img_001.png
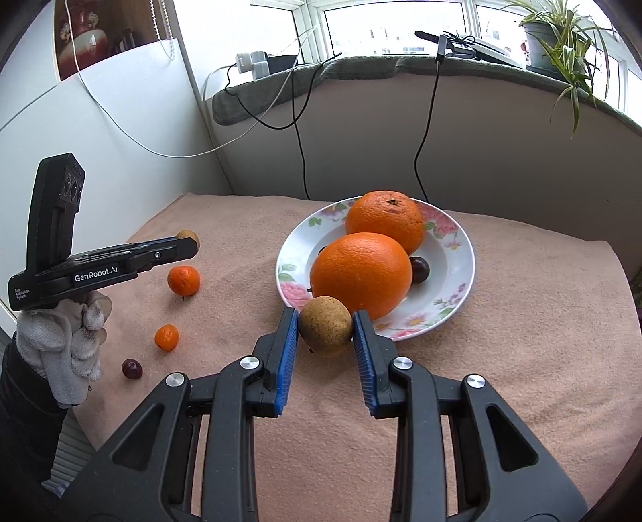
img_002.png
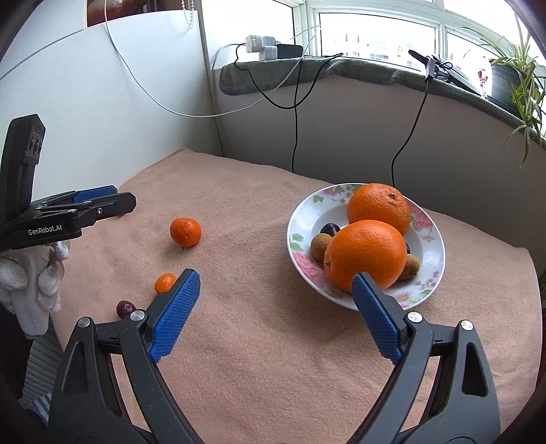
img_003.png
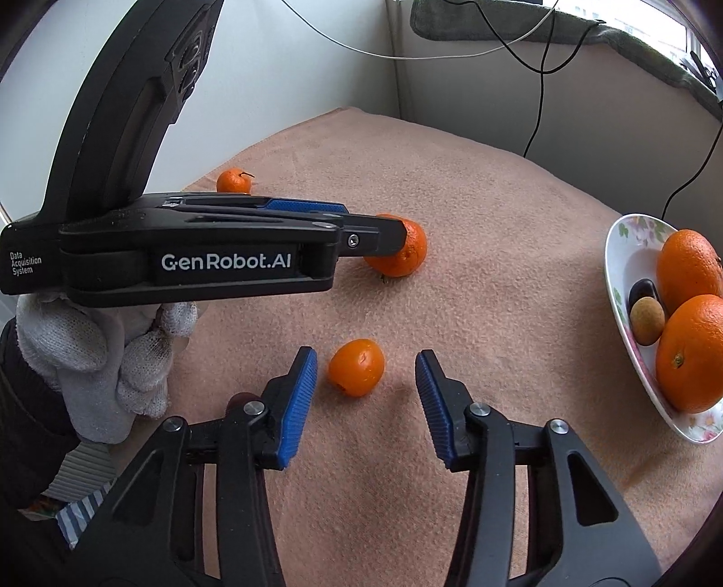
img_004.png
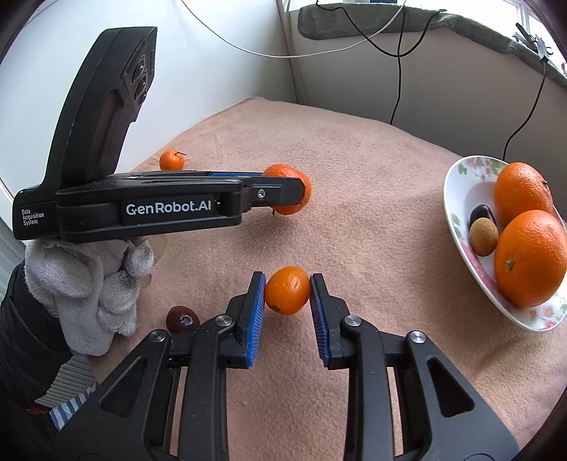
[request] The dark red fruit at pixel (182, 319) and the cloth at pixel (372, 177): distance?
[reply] 8.0in
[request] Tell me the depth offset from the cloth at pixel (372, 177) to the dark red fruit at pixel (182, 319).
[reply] -3.0in
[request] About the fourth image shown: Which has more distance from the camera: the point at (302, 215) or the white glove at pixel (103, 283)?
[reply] the point at (302, 215)
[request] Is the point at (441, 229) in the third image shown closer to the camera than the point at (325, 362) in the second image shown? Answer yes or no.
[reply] no
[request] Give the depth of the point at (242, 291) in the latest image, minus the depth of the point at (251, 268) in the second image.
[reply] -2.9in
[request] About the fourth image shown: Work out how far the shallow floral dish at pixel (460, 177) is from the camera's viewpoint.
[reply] 5.7in
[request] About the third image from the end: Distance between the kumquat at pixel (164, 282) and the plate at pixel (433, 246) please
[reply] 11.5in
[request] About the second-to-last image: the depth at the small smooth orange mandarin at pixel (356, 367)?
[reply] 4.7in
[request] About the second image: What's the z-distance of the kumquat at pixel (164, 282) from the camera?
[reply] 7.4in
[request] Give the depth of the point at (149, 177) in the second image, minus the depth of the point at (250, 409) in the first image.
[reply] 13.5in
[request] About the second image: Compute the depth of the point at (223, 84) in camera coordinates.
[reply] 18.0in
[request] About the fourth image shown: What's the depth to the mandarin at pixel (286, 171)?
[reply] 6.1in
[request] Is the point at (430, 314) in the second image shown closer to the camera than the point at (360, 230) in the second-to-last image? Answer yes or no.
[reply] no
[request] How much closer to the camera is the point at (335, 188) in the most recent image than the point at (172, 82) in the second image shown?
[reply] 7.7in
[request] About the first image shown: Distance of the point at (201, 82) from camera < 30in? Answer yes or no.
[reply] yes
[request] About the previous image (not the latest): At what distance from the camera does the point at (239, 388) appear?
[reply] 5.4in
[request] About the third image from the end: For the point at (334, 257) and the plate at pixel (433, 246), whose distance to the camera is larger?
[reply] the plate at pixel (433, 246)
